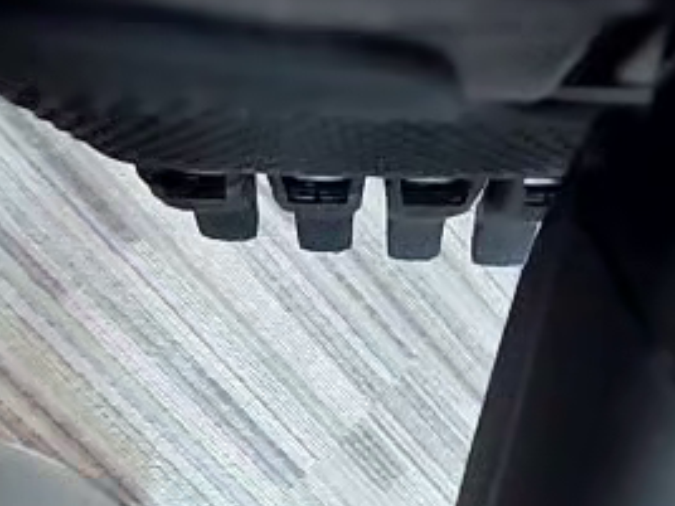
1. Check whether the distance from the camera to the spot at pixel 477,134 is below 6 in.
yes
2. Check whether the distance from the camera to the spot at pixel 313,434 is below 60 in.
yes
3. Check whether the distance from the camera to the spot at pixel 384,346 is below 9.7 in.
no
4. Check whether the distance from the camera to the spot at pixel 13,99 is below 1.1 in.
no
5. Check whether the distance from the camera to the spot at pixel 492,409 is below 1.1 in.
no
